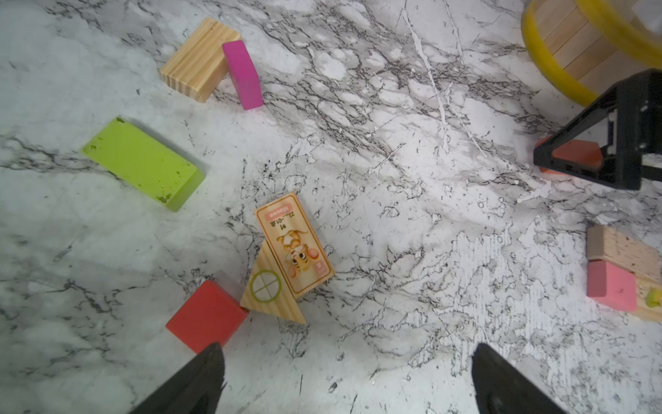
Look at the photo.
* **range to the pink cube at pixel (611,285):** 18.8 cm.
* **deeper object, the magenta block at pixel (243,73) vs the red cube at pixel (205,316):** The magenta block.
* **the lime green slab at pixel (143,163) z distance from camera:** 16.5 cm.
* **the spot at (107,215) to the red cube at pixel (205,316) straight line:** 9.1 cm.
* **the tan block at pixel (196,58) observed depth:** 19.4 cm.
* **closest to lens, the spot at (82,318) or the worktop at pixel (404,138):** The spot at (82,318).
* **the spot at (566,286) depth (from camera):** 19.9 cm.
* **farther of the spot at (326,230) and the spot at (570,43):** The spot at (570,43).
